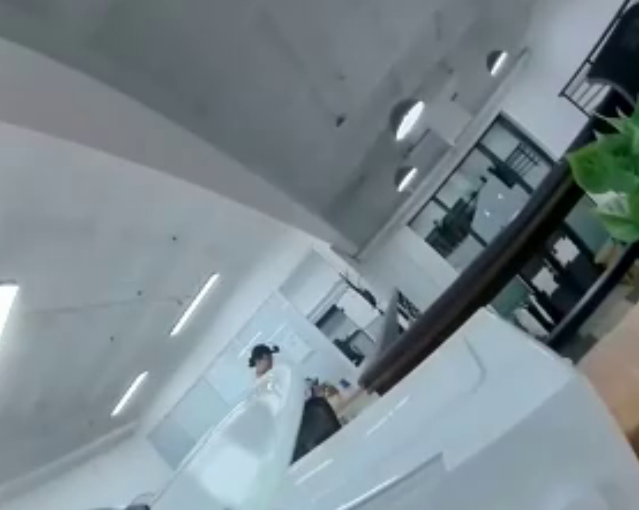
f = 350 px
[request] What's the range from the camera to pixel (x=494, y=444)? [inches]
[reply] About 7.1 in.
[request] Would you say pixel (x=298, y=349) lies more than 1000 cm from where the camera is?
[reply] No.
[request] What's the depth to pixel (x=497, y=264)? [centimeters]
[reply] About 69.3 cm.
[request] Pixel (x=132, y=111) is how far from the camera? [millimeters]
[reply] About 1105 mm.
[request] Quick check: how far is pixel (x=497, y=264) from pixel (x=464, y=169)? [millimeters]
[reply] About 5626 mm.
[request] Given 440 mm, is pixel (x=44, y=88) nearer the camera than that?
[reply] No.
